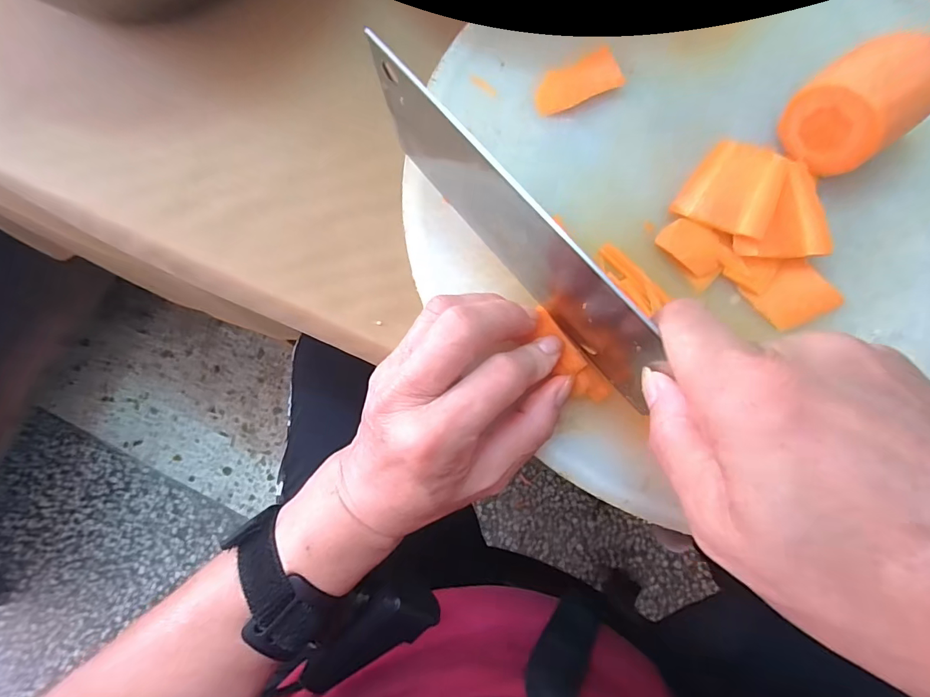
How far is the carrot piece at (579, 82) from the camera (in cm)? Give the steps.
Endpoints: (534, 103), (619, 66)
Real span ≈ 5.1 cm
Span in pixels = √((619 - 534)² + (103 - 66)²) = 93 px
Focal length ≈ 450 px
Depth = focal length · real span / span in pixels = 450 · 5.1 / 93 = 24.7 cm
